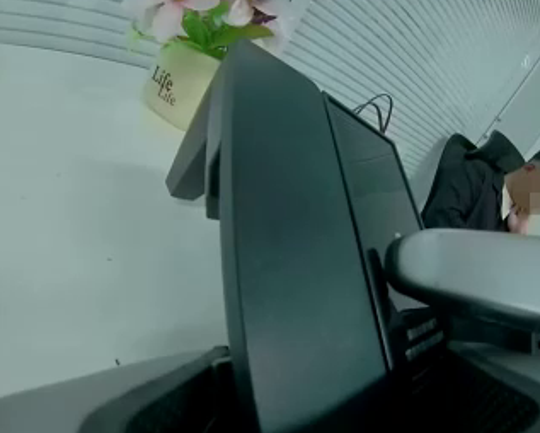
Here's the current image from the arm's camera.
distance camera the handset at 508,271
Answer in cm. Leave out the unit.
6
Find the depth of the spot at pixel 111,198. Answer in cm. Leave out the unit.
16
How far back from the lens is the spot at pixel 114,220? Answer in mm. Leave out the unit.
153
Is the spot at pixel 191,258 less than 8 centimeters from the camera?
nope
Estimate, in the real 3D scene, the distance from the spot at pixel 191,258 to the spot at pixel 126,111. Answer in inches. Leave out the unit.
7
